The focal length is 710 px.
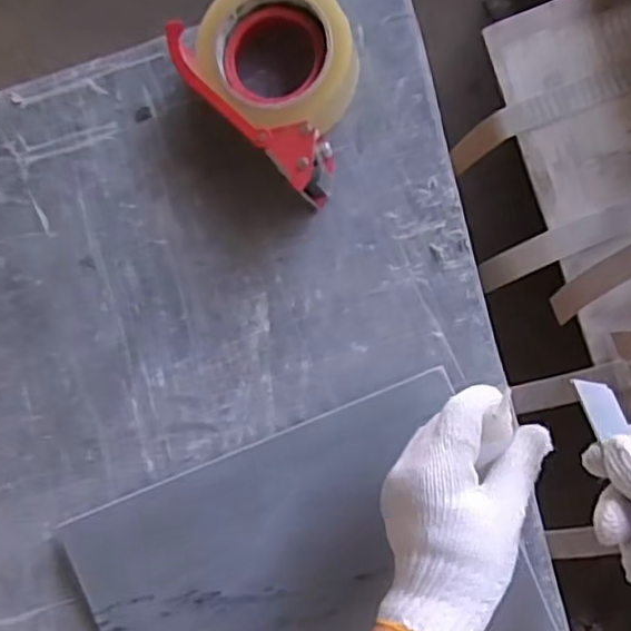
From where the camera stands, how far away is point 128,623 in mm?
511

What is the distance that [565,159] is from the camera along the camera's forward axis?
0.88 metres

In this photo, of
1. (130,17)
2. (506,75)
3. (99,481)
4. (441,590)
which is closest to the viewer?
(441,590)

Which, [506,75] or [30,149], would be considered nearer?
[30,149]

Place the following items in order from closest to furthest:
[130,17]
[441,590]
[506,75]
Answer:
1. [441,590]
2. [506,75]
3. [130,17]

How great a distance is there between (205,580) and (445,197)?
32.1cm

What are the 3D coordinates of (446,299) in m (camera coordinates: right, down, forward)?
(0.092, -0.011, 0.495)

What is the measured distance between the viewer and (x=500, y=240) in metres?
0.96

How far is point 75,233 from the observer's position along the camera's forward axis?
1.815ft

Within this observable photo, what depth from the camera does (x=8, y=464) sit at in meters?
0.56

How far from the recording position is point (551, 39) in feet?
2.92

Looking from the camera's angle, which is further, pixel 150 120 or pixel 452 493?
pixel 150 120

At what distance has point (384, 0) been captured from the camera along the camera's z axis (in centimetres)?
51.3

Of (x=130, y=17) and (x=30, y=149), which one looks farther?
(x=130, y=17)

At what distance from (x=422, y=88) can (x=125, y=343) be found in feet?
0.95

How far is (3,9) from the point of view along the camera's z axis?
1.30 meters

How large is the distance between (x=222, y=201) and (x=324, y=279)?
0.317ft

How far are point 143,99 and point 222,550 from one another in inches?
13.40

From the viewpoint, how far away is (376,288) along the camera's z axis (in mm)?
506

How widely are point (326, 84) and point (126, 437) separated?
29.6 cm

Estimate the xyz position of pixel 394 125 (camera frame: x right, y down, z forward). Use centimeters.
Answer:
(5.7, -13.7, 51.0)

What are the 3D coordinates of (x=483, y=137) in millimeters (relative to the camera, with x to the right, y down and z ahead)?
(222, -235, 934)

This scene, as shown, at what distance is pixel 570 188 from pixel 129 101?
0.57 meters
